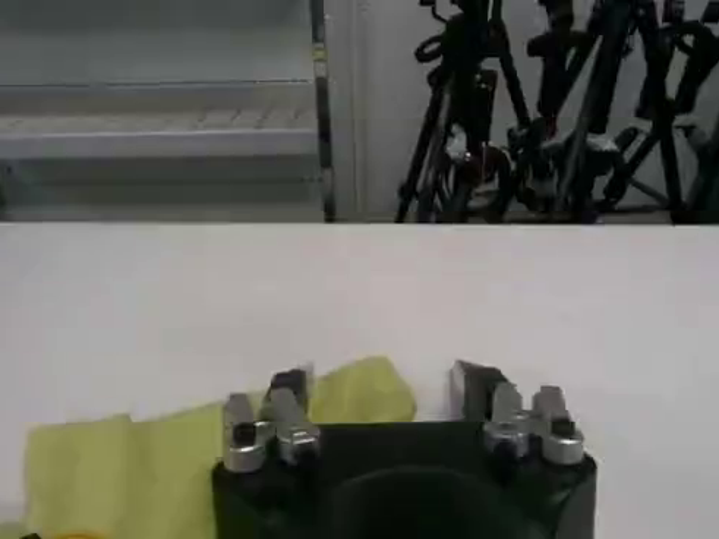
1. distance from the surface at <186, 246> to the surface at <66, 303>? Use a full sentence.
From the surface at <186, 246> to the surface at <66, 303> it is 83 millimeters.
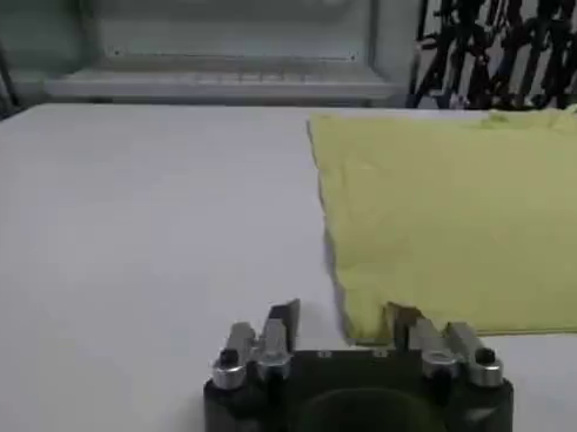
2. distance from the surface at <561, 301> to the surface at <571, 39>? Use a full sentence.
From the surface at <561, 301> to the surface at <571, 39> it is 1487 millimeters.
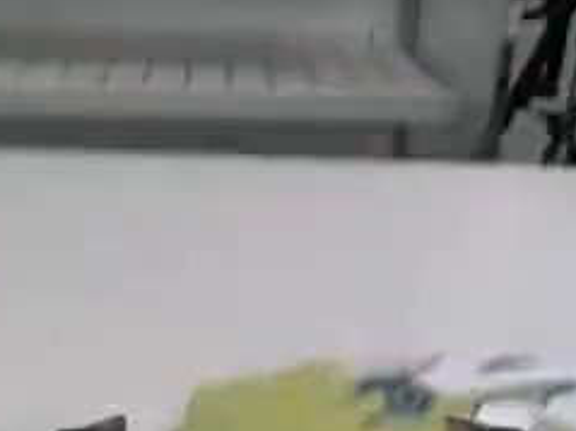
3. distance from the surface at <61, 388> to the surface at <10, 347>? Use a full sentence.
From the surface at <61, 388> to the surface at <10, 347> it is 43 millimeters.
